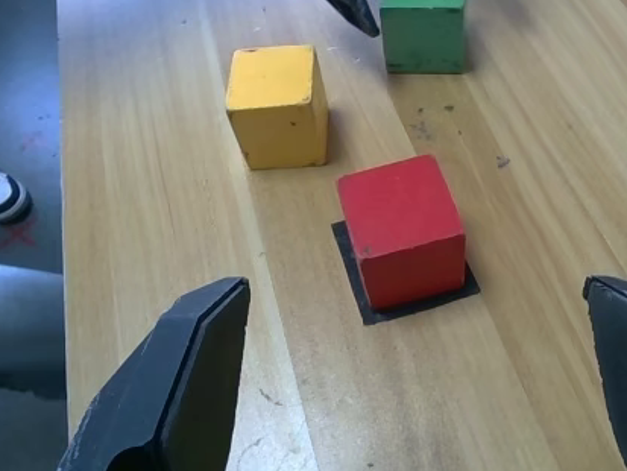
Question: how far is it pixel (199, 201) to the red block @ (403, 230)
Give it in cm. Reply in plain English.
Answer: Taking depth into account, pixel (199, 201) and the red block @ (403, 230) are 11.7 cm apart.

Question: Estimate the extra distance from the camera to pixel (46, 26) compared with pixel (70, 73). Give it in cm. Reply in plain English.
Answer: The extra depth of pixel (46, 26) over pixel (70, 73) is 148.5 cm.

Question: Work out how far pixel (70, 73) is from pixel (46, 26). Give it in cm. Reply in plain English.
Answer: The real-world distance between pixel (70, 73) and pixel (46, 26) is approximately 169.9 cm.

Question: Find the distance between pixel (199, 201) and the camera. Give it in cm. Reply in plain English.
Answer: Pixel (199, 201) is at a depth of 29.6 cm.

Question: Does the camera see pixel (28, 303) at a greater distance than the red block @ (403, 230)?
Answer: yes

